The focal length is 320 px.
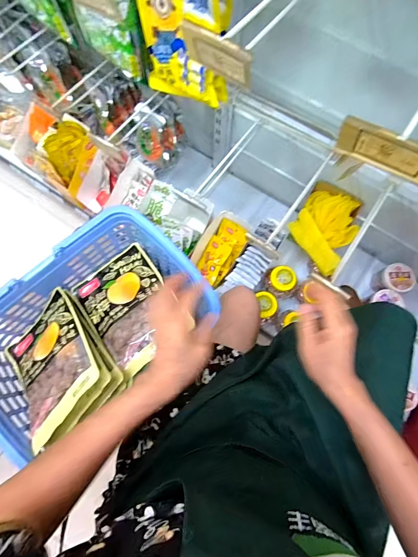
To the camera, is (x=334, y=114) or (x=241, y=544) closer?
(x=241, y=544)

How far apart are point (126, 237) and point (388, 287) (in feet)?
2.597

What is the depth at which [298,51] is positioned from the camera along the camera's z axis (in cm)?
63.4

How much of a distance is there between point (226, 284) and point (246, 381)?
38.4cm

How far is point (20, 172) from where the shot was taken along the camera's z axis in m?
1.173

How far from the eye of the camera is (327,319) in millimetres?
400

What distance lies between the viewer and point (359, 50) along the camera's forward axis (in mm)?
575

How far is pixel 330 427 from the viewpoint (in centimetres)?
46.0

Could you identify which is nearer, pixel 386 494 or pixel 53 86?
pixel 386 494

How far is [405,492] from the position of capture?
1.143ft

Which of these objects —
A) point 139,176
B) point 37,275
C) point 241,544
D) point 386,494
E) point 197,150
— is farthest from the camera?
point 197,150

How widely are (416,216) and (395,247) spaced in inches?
10.34

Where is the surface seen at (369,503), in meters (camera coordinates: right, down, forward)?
(0.209, 0.291, 0.410)

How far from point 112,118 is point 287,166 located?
53.4 centimetres

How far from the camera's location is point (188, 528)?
0.613 ft

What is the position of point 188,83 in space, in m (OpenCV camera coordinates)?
(-0.036, -0.351, 0.567)

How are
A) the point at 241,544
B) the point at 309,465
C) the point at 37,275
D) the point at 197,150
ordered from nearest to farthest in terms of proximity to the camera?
the point at 241,544 → the point at 309,465 → the point at 37,275 → the point at 197,150

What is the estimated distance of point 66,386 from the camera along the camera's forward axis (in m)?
0.486

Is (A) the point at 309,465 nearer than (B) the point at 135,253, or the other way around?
(A) the point at 309,465

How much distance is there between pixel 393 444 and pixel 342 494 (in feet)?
0.341

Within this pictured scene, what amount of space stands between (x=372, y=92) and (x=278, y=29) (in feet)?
0.720

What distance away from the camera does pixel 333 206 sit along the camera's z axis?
889 mm

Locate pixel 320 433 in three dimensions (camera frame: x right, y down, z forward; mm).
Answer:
(162, 226, 460)
